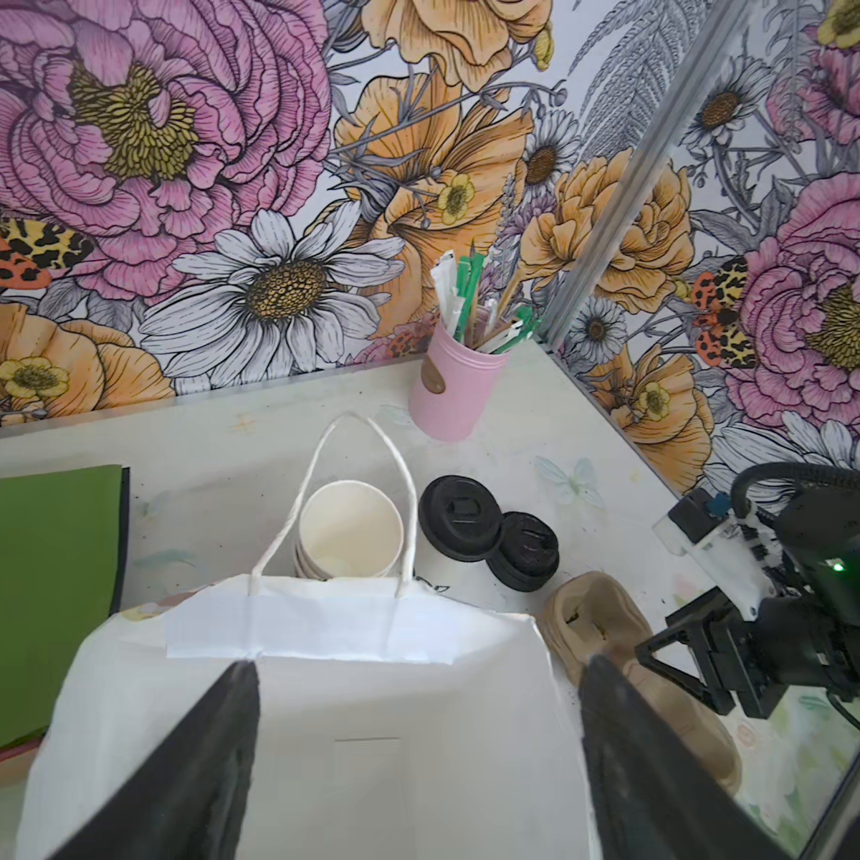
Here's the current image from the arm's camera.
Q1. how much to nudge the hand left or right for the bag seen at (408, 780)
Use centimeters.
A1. Left by 0.9 cm

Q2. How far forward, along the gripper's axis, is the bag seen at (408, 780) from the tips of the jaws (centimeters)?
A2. 18.2 cm

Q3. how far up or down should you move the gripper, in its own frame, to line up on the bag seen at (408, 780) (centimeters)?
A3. Down by 37.0 cm

